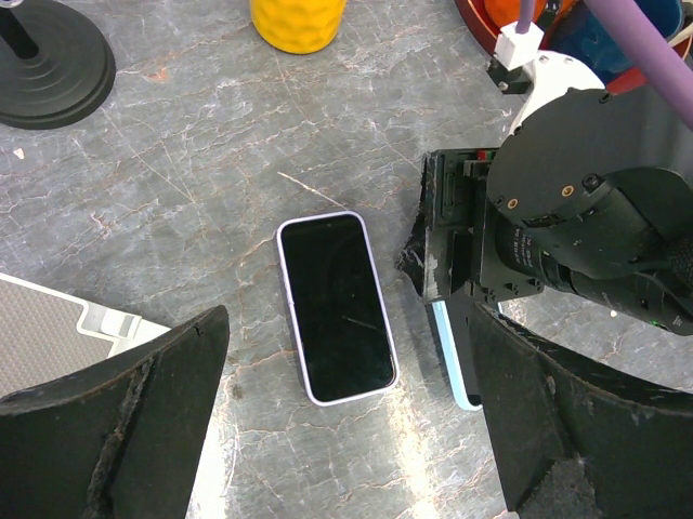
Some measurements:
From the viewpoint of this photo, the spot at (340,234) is 35.5 centimetres away.
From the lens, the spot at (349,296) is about 34.5 centimetres away.
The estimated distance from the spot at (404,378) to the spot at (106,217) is 27.1 centimetres.
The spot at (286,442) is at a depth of 32.2 centimetres.
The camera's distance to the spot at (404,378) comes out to 35.1 centimetres.
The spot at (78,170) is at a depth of 33.4 centimetres.
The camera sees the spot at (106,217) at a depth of 33.1 centimetres.
